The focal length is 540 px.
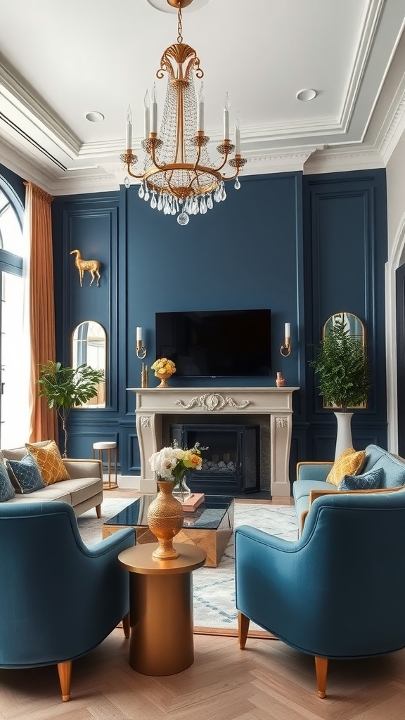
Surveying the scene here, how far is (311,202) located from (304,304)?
1191 millimetres

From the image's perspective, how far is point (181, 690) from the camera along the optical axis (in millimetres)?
2166

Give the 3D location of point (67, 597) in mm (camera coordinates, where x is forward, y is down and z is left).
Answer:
(2092, 922, 526)

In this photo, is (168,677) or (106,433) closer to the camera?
(168,677)

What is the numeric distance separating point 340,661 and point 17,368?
15.8 ft

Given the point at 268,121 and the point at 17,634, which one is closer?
the point at 17,634

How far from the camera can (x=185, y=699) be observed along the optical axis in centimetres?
210

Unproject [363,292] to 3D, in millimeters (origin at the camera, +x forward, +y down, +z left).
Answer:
(6020, -759, -1805)

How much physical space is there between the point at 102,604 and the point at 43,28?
394 centimetres

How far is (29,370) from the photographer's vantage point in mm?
6090

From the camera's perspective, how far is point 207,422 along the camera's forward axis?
6.05 metres

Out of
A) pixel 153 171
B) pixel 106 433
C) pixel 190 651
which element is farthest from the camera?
pixel 106 433

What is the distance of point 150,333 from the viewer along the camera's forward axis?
6387mm

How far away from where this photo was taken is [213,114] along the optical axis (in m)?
5.39

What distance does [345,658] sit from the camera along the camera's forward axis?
2.11 metres

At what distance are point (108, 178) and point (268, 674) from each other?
5757mm

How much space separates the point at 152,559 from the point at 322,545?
75 cm

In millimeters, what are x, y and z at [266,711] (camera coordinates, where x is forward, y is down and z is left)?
(2021, 1322, -239)

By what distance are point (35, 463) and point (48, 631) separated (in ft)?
7.49

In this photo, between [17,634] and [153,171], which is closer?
[17,634]

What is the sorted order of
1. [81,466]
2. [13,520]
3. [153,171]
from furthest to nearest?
1. [81,466]
2. [153,171]
3. [13,520]

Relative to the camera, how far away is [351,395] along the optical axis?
5559 millimetres

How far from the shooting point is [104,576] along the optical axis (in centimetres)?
231
